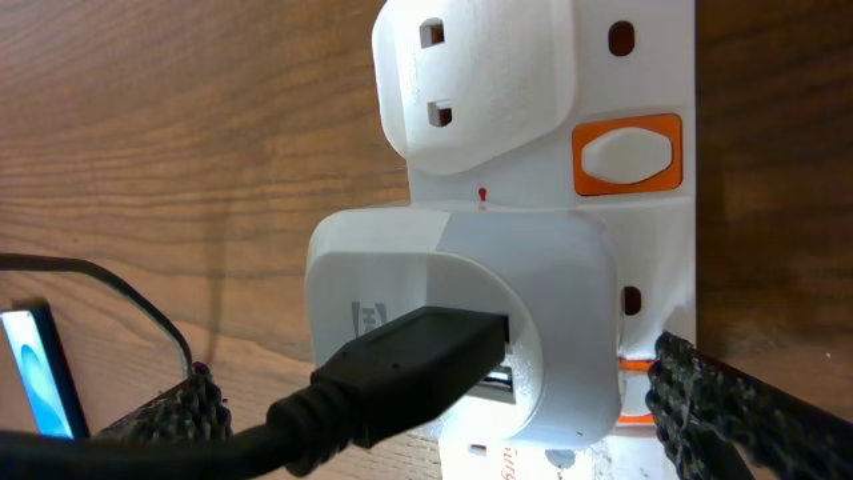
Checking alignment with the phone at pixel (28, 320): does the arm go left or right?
Left
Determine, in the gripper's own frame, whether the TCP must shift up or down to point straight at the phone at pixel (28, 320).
Down
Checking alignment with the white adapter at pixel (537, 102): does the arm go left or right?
Right
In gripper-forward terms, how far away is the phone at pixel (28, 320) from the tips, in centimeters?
18 centimeters
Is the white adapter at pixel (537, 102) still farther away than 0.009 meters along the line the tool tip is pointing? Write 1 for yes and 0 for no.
1
